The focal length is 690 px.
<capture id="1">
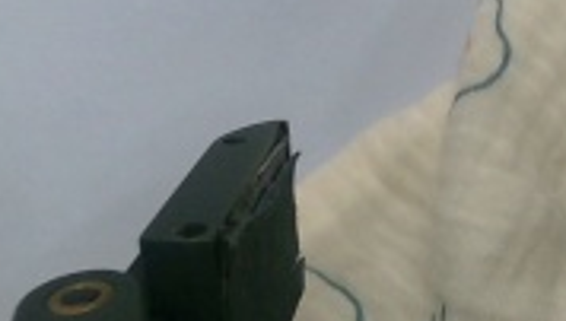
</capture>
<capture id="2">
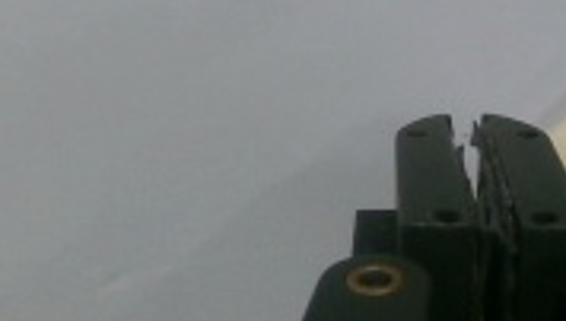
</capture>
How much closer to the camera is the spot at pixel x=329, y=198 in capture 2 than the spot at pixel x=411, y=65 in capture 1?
0.032 meters.

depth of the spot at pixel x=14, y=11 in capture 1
Approximately 0.174 meters.

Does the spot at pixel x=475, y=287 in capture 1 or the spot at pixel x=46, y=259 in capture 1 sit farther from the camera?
The spot at pixel x=46, y=259 in capture 1.

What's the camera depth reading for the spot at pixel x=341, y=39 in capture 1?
Approximately 0.153 meters.

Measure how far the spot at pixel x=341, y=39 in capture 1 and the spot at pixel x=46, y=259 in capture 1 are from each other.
Approximately 0.075 meters.

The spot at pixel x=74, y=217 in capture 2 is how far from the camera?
Approximately 0.113 meters.

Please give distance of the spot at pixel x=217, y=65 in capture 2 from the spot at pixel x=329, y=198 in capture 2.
Approximately 0.033 meters.

